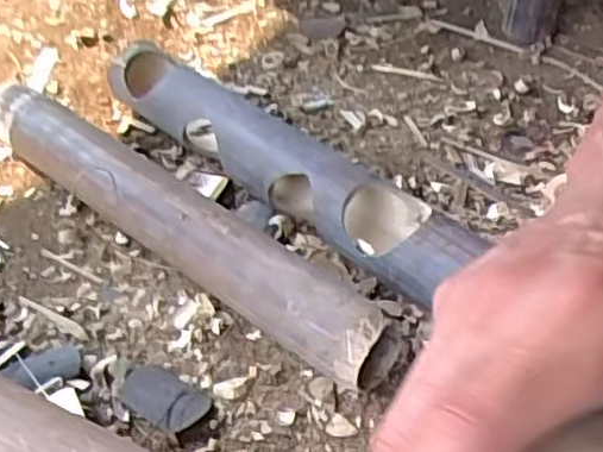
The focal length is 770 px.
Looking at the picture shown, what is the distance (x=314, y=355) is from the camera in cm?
53.8

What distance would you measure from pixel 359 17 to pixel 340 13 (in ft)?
0.084

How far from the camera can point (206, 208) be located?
606 mm

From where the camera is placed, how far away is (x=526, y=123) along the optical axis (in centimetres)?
85.2

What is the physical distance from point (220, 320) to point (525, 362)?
1.441 feet

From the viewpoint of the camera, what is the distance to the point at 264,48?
95.8 centimetres

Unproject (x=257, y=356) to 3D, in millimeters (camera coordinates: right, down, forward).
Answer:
(-33, 99, 584)

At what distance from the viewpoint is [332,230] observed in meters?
0.618

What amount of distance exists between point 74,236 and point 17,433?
25.4cm

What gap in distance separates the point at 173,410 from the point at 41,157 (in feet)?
0.953

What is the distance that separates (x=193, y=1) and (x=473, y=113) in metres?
0.406

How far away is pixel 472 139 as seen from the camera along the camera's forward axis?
0.809 meters

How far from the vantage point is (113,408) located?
1.762 feet

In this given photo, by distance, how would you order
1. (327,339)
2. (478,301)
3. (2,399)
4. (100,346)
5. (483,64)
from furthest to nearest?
(483,64)
(100,346)
(327,339)
(2,399)
(478,301)

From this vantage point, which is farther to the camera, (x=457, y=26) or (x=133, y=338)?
(x=457, y=26)

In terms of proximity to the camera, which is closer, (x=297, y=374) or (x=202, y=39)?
(x=297, y=374)

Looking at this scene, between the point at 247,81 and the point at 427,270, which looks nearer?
the point at 427,270

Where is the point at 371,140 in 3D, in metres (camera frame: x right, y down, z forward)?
(0.074, -0.089, 0.810)

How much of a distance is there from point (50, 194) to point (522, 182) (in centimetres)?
45.2

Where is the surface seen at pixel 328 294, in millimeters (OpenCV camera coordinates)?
(19, 48, 542)

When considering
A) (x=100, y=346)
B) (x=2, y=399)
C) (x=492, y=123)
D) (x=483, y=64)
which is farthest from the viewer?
(x=483, y=64)

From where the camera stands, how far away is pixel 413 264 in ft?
1.849

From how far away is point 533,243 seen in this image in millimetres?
218
